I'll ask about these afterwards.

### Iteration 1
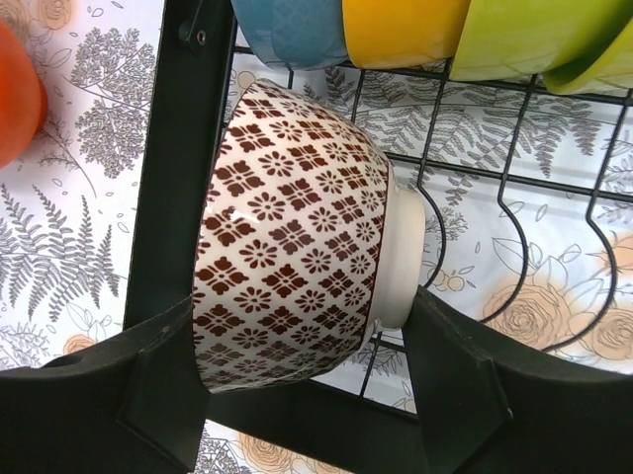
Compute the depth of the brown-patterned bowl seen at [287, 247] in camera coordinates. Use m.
approximately 0.097 m
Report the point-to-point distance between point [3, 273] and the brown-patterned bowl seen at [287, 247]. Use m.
approximately 0.298 m

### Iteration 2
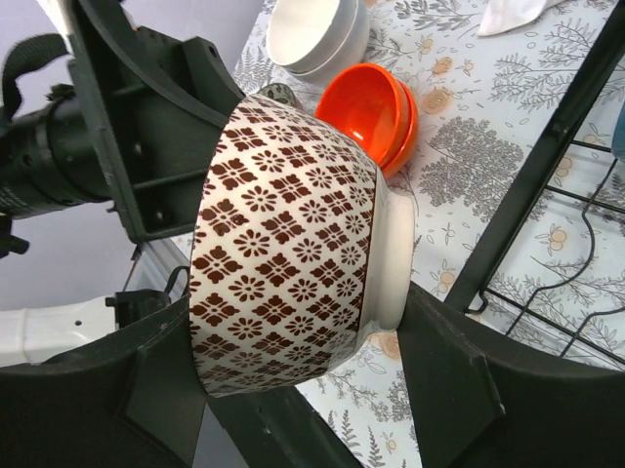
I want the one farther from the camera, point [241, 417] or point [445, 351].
point [241, 417]
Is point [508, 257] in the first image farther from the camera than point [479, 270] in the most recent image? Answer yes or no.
no
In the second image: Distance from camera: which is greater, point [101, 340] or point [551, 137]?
point [551, 137]
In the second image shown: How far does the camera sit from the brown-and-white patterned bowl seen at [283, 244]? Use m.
approximately 0.103 m
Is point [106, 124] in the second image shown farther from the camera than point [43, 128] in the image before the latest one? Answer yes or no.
no
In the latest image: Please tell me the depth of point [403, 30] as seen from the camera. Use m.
approximately 0.438 m
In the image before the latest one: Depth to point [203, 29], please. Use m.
approximately 0.158 m
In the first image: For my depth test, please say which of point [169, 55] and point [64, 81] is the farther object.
point [64, 81]
